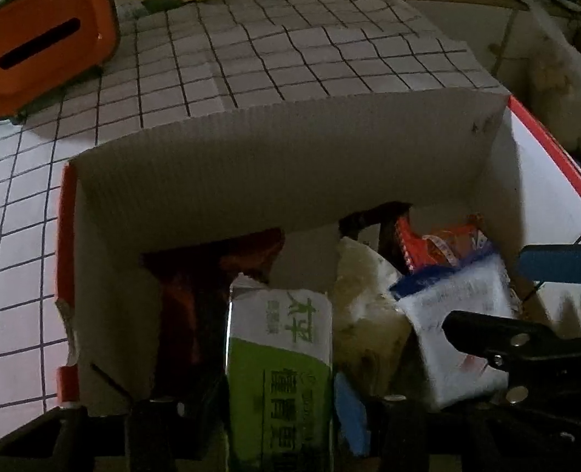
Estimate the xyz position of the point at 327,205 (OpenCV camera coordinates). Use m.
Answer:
(0.024, -0.020, 0.267)

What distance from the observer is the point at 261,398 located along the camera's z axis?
0.13m

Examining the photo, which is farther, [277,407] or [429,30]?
[429,30]

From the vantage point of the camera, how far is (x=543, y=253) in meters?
0.17

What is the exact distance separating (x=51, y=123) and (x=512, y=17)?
0.82m

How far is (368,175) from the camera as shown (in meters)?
0.26

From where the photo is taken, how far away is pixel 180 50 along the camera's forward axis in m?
0.46

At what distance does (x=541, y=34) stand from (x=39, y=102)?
34.92 inches

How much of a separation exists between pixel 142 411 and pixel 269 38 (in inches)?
19.36

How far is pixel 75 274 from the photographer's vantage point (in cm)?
15.9

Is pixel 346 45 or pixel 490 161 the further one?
pixel 346 45

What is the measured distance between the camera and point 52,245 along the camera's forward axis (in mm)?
285

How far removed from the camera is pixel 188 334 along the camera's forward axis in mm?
201

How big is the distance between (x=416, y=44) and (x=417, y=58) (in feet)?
0.13

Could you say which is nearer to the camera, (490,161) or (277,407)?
(277,407)

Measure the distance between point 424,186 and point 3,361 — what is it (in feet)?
1.06

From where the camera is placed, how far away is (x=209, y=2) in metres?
0.55

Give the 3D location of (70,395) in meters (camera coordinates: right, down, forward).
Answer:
(-0.078, 0.054, 0.121)

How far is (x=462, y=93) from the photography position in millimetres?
234

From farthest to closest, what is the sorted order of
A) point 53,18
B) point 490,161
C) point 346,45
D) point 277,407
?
1. point 346,45
2. point 53,18
3. point 490,161
4. point 277,407

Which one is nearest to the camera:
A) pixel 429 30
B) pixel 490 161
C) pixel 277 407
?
pixel 277 407

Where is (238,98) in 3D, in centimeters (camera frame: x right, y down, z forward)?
(-5.2, -14.1, 39.8)

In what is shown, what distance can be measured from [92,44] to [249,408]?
0.44 metres
